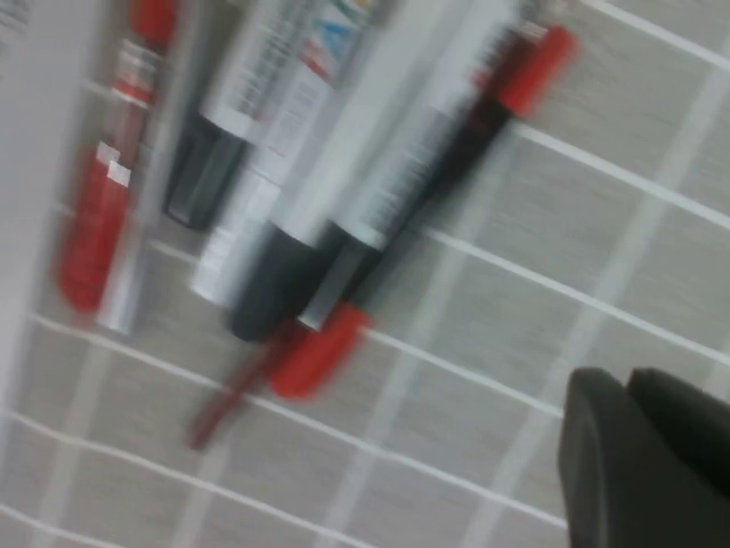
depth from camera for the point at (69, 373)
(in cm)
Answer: about 24.4 centimeters
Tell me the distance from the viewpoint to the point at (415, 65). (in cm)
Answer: about 19.8 centimeters
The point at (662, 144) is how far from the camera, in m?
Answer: about 0.211 meters
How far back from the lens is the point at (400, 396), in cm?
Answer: about 24.1 centimeters
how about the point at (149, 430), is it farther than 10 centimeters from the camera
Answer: yep
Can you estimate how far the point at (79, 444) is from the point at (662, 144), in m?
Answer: about 0.222 meters
